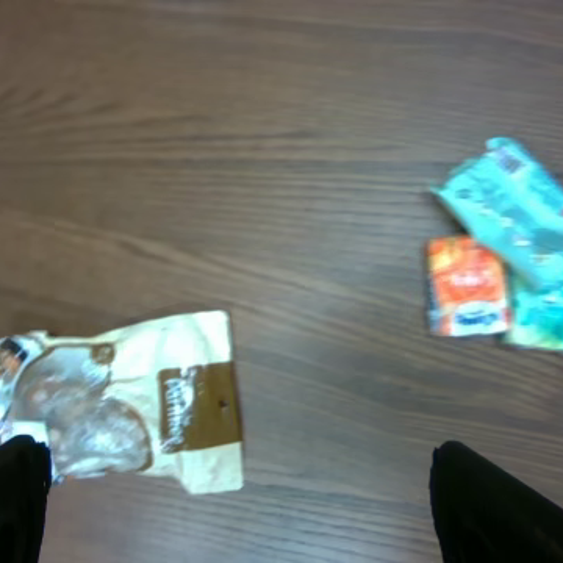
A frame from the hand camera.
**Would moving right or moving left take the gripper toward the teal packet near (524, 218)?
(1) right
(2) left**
1

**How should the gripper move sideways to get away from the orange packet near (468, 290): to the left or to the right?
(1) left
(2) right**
1

